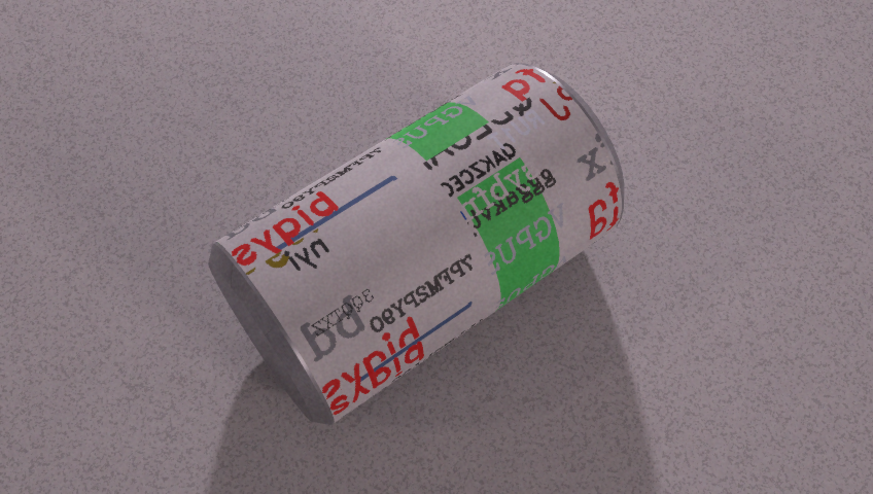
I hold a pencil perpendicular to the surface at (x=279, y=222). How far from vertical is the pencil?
around 27 deg
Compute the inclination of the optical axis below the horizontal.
around 61 deg
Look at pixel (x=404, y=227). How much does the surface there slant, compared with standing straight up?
around 73 deg
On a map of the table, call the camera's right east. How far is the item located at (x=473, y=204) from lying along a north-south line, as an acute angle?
around 55 deg
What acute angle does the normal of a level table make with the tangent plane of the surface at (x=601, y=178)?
around 37 deg
